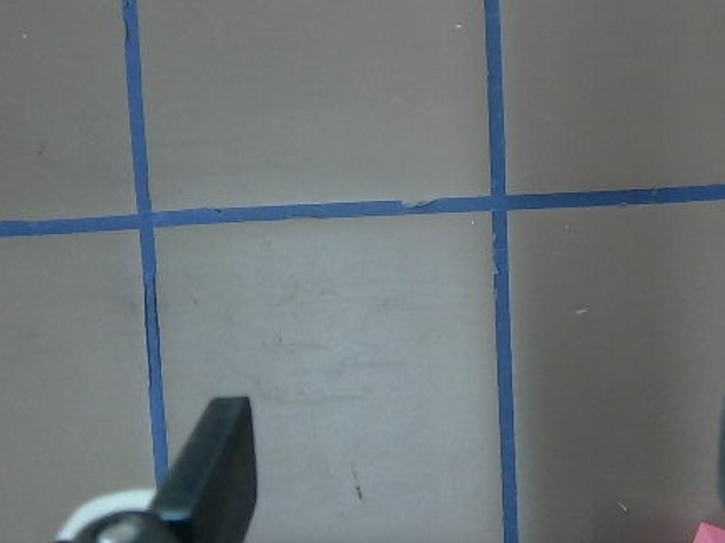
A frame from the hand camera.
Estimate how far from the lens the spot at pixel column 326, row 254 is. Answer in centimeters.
52.1 centimeters
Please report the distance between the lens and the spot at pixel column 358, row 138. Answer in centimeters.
50.7 centimeters
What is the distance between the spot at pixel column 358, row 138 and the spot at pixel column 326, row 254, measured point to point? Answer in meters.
0.080 meters
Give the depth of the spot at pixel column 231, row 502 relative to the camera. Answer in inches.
5.2 inches
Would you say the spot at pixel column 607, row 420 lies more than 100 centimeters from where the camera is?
nope
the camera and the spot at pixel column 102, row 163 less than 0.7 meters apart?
yep
